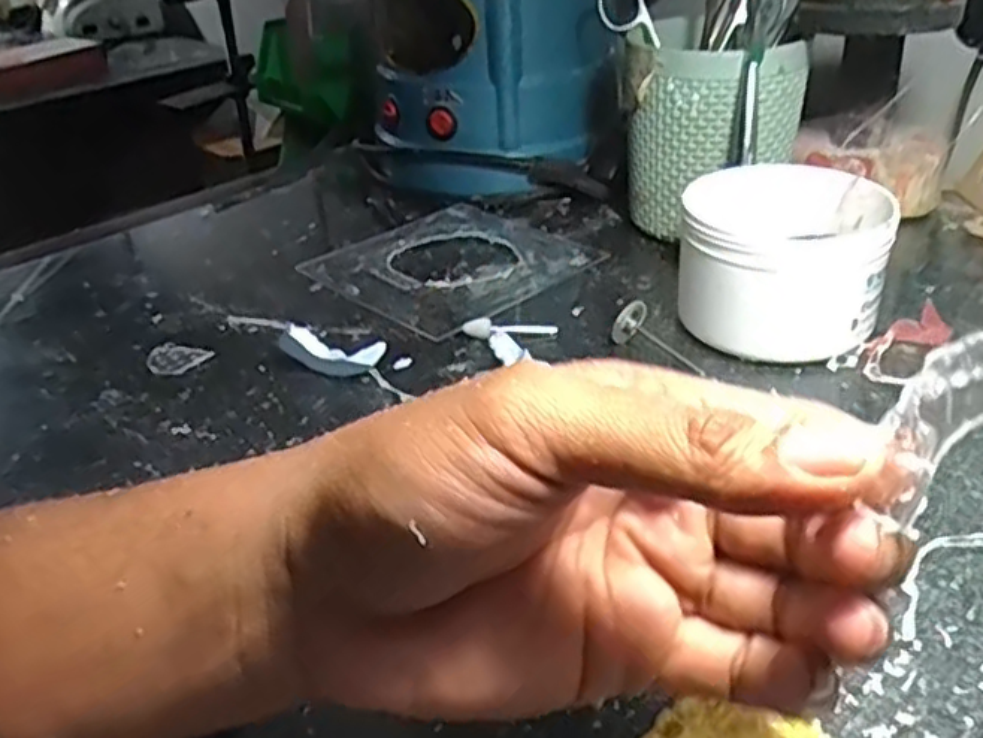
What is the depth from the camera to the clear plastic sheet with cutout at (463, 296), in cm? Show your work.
Edge pixels: (296, 268), (606, 255)
Real span across the line of sight ≈ 17.8 cm
Span in the image = √((606 - 296)² + (268 - 255)²) = 310 px
Focal length ≈ 880 px
Depth = focal length × real span / span in the image = 880 × 17.8 / 310 = 50.5 cm
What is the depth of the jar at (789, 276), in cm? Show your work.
Edge pixels: (679, 261), (889, 261)
Real span across the line of sight ≈ 9.8 cm
Span in the image = 889 - 679 = 210 px
Depth = focal length × real span / span in the image = 880 × 9.8 / 210 = 41.1 cm
